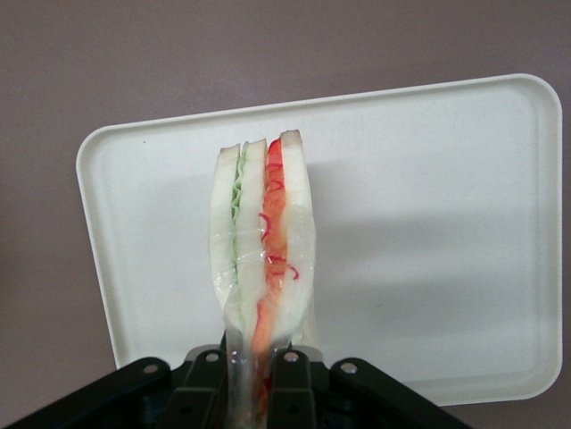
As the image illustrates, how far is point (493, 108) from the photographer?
26.9 cm

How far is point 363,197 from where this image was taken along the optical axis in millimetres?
283

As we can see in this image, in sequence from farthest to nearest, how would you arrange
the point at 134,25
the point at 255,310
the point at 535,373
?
1. the point at 535,373
2. the point at 134,25
3. the point at 255,310

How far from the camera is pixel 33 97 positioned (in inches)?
11.21

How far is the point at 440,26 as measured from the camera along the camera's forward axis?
263 millimetres

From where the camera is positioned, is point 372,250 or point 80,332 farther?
point 80,332

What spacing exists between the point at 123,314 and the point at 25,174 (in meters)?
0.146

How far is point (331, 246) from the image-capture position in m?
0.290

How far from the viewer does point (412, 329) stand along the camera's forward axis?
0.298 meters

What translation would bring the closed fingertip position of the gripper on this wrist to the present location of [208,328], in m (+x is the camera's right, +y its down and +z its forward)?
(-0.058, 0.044, 0.142)

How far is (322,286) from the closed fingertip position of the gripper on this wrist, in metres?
0.138

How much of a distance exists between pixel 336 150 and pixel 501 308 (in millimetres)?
194

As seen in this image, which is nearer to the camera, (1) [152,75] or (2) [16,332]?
(1) [152,75]

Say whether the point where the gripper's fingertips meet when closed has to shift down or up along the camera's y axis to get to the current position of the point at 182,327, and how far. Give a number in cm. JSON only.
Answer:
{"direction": "down", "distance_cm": 4.4}

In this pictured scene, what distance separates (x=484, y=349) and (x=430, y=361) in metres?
0.047

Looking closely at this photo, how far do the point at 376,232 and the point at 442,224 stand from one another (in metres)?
0.054

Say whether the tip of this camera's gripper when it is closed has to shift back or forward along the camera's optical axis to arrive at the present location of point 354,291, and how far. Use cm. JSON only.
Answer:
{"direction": "forward", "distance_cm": 13.2}

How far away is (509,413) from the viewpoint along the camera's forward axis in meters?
0.307

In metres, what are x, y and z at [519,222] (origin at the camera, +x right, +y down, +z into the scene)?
(0.189, 0.003, 0.281)

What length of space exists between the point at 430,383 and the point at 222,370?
26.2cm

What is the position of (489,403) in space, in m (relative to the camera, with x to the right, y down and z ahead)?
(0.179, 0.164, 0.306)

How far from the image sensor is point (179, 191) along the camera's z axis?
28.9 cm

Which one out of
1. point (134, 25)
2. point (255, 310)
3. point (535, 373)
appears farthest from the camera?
point (535, 373)

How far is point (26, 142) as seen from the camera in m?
0.290

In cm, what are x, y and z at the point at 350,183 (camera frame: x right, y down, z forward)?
(5.1, -2.9, 28.2)

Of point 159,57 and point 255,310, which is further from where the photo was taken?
point 159,57

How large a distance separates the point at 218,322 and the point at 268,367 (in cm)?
18.4
